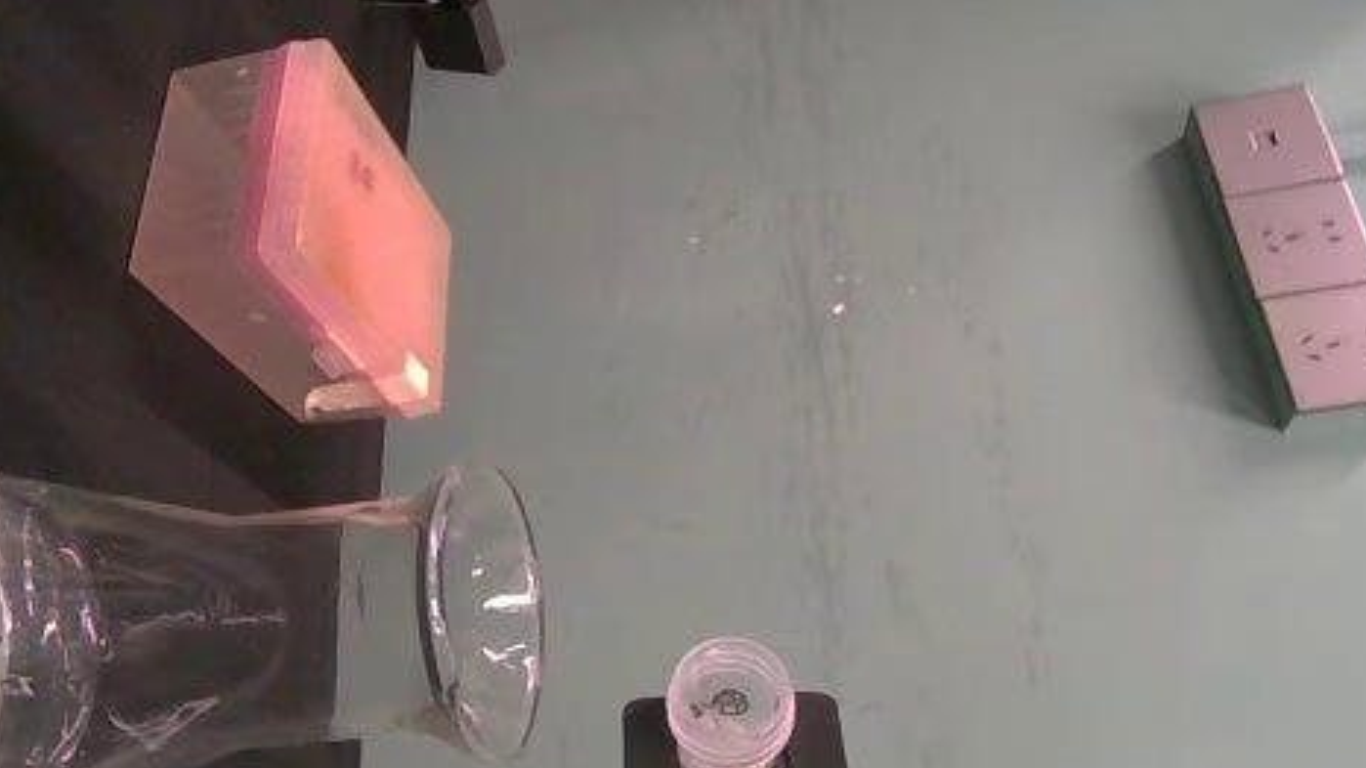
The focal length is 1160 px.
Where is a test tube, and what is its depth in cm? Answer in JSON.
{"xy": [731, 690], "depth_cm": 14.8}
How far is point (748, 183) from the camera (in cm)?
95.2
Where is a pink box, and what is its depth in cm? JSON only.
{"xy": [288, 235], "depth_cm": 33.7}
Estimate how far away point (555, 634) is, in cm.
81.7
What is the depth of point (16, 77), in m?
0.304
